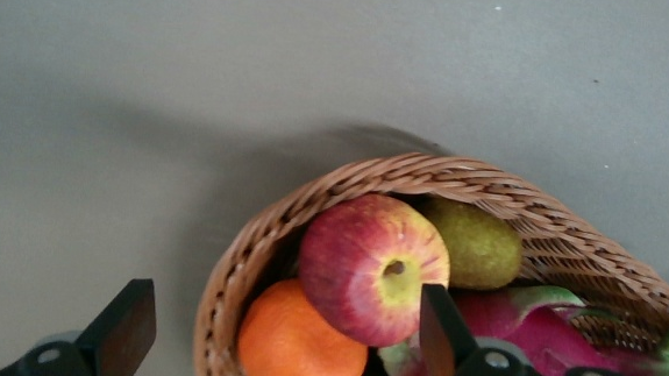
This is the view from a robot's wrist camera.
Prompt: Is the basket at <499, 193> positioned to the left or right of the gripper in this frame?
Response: right

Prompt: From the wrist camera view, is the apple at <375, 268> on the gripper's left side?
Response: nope

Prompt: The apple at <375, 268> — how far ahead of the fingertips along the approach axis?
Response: 0.038 m

